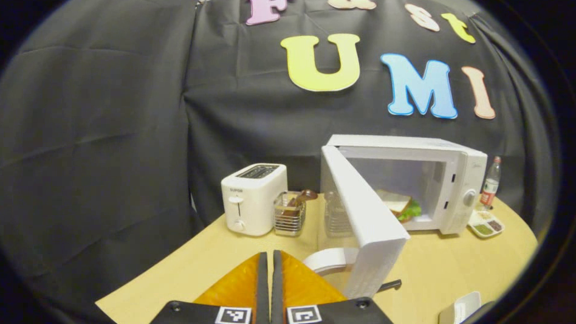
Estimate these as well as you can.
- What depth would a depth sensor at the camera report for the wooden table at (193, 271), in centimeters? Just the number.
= 35.0
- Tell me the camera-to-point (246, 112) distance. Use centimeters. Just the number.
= 82.0
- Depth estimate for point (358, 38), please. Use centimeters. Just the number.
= 67.1
